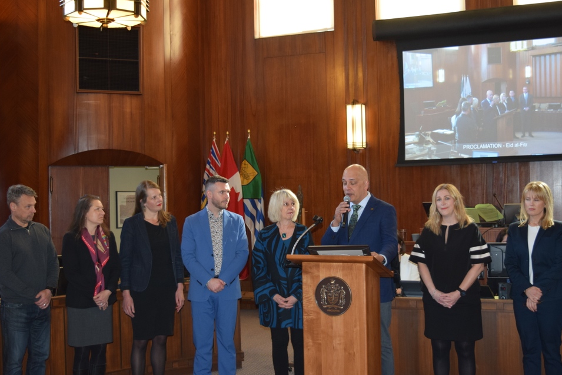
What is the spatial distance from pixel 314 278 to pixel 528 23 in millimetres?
5836

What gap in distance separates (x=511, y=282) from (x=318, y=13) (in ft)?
18.7

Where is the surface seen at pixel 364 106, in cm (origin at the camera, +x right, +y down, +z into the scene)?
(117, -113, 828)

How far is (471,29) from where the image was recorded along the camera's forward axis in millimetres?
7658

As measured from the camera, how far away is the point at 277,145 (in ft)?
28.4

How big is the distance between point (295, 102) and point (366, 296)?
5.90m

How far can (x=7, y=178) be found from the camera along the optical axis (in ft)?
24.9

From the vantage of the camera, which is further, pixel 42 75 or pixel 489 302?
pixel 42 75

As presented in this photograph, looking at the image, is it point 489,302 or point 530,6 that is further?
point 530,6

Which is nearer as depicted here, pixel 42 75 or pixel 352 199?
pixel 352 199

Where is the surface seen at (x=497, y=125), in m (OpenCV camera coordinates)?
(2.84, -0.81, 7.75)

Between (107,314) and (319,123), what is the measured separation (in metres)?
5.02

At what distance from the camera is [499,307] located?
13.7 ft

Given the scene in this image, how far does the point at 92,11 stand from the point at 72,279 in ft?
6.02

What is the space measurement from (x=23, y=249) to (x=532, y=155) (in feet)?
20.2

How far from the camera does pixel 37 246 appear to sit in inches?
159

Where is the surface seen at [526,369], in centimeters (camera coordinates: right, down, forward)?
(156, 115, 374)

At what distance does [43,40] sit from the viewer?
7704 mm

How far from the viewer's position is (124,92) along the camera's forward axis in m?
8.07

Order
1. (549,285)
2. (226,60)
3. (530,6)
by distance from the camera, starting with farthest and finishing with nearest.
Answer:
(226,60), (530,6), (549,285)

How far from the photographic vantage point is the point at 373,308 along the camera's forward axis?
3137 mm

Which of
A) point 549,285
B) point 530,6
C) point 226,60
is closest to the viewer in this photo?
point 549,285

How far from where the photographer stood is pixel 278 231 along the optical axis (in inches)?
159
